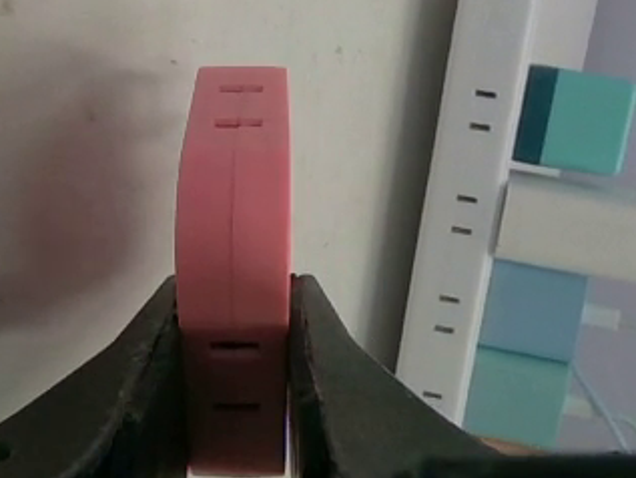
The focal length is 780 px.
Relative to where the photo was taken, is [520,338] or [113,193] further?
[520,338]

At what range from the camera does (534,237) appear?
31.7 cm

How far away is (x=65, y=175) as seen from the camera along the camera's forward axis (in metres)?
0.152

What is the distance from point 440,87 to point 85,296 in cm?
23.4

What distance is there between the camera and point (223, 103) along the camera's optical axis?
122 mm

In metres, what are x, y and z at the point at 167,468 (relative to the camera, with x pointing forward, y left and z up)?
(0.114, 0.022, -0.032)

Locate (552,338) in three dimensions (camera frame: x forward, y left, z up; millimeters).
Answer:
(338, -98, -41)

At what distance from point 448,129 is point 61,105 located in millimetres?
200

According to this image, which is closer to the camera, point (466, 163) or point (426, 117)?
point (466, 163)

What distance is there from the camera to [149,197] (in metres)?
0.179

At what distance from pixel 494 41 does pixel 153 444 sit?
0.800 feet

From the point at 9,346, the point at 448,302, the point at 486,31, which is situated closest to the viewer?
the point at 9,346

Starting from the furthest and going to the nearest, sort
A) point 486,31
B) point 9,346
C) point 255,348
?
point 486,31 → point 9,346 → point 255,348

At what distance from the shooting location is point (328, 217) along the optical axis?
0.275 meters

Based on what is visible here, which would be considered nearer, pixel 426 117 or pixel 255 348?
pixel 255 348

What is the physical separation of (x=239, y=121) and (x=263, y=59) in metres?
0.096

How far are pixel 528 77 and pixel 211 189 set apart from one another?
0.791ft

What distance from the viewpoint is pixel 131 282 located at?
0.180 metres

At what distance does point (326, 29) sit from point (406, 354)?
15.7cm

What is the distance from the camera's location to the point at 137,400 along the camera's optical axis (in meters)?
0.091

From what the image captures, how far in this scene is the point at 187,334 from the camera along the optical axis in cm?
11.7

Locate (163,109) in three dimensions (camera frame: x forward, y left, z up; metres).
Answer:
(0.175, 0.035, 0.030)

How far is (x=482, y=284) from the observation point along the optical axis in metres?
0.329
